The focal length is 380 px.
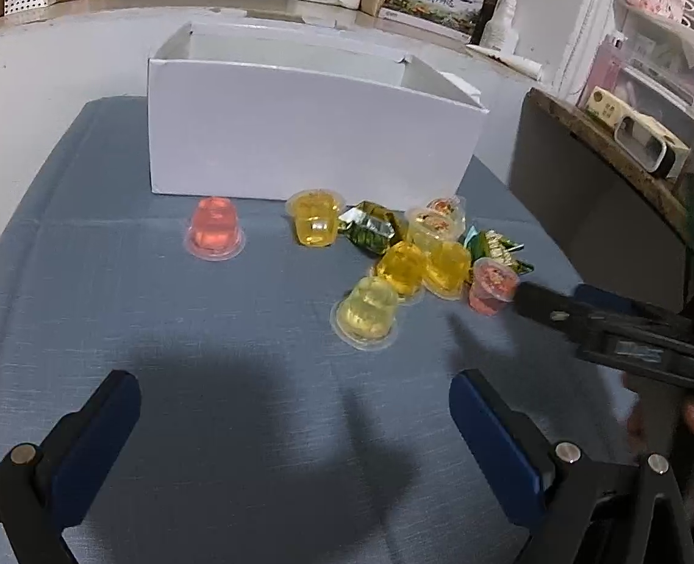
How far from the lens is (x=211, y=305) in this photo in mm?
225

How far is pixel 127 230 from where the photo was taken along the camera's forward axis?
24.7cm

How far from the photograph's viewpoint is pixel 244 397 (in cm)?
19.0

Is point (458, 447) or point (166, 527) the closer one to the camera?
point (166, 527)

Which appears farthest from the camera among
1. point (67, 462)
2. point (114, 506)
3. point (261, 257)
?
point (261, 257)

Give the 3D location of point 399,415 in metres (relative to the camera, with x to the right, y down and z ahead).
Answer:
(0.032, 0.078, 0.209)

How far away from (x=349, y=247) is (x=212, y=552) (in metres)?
0.236

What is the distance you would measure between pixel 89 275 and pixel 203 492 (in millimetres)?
161

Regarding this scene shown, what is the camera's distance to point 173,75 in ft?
0.702

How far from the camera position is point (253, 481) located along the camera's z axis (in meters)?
0.161

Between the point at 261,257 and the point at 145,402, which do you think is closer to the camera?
the point at 145,402

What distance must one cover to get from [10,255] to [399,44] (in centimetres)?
61.8

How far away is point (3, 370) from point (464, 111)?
15.19 inches

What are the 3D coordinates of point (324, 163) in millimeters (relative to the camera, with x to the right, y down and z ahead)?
(-18, -98, 300)

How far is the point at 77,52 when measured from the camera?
356 mm

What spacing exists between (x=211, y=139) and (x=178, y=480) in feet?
0.776

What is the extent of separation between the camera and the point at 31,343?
163mm

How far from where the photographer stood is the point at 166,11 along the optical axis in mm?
376

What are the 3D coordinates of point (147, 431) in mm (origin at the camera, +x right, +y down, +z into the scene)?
(-98, 78, 160)

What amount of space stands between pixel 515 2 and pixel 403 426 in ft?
3.321

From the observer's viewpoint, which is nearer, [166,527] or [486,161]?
[166,527]

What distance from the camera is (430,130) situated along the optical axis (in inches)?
11.63

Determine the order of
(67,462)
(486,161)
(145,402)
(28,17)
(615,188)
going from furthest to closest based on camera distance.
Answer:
(615,188), (486,161), (28,17), (145,402), (67,462)
